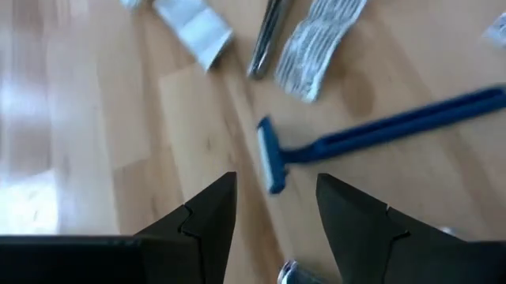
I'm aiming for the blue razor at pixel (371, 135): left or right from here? right
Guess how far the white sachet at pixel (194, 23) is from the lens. 171 mm
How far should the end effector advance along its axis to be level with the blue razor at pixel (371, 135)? 17 mm
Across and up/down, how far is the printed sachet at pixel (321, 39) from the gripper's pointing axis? 26 mm to the right, then 61 mm up
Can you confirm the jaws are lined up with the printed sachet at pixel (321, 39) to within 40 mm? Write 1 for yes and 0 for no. 0
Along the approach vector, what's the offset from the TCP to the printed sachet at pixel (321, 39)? 53 mm
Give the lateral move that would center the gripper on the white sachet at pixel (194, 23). 51 mm to the left
